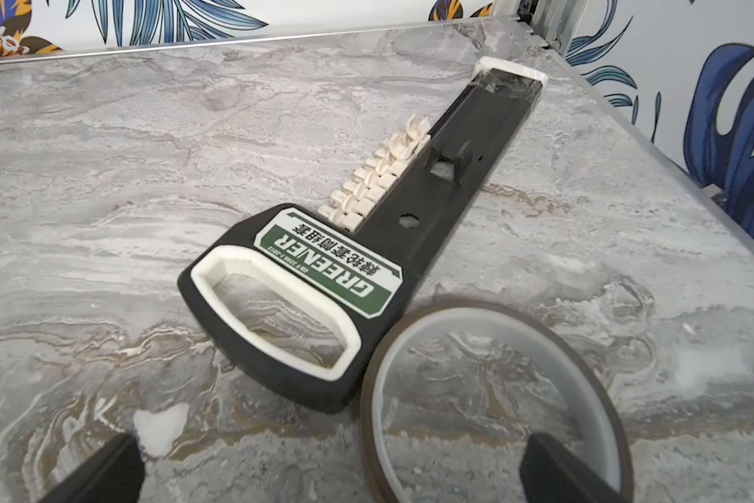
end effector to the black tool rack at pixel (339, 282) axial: 0.090 meters
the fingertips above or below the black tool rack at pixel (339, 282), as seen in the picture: below
